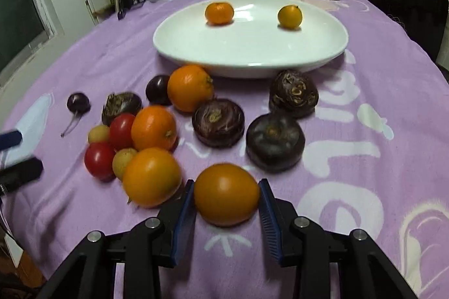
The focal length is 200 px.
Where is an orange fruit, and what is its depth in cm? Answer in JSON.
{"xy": [226, 194], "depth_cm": 9.9}
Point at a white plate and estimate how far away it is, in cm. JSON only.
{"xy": [256, 53], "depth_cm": 21.9}
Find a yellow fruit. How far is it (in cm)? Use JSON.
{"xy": [290, 16], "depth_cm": 23.3}
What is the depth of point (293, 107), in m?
0.150
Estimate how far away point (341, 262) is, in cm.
6.0
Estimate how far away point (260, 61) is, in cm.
20.7
